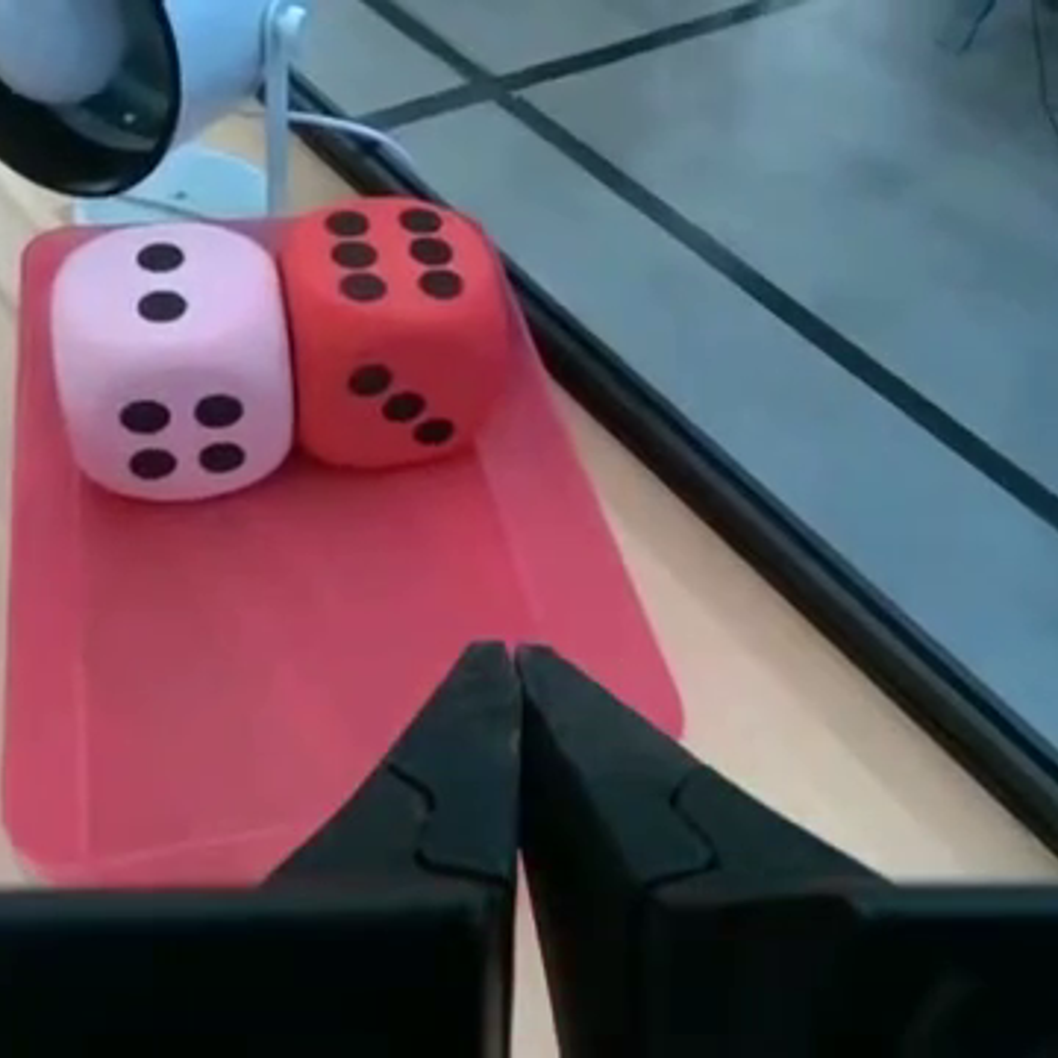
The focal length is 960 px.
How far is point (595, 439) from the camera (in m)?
0.428
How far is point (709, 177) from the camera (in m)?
2.145
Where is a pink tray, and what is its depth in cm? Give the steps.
Position in the image: (242, 627)
Edge pixels: (13, 555), (624, 572)
Span in pixels = √((624 - 13)² + (572 - 555)²) = 611 px
Physical span ≈ 23.4 cm
Depth = focal length · physical span / span in pixels = 960 · 23.4 / 611 = 36.8 cm
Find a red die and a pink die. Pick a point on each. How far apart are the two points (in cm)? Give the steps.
Red die: pixel (392, 277), depth ≈ 34.9 cm
Pink die: pixel (171, 351), depth ≈ 32.1 cm
Difference across the image ≈ 8.0 cm
Depth difference = 34.9 - 32.1 = 2.8 cm
Total distance = √(difference across the image² + depth difference²) = √(8.0² + 2.8²) = 8.5 cm
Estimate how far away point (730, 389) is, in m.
1.738
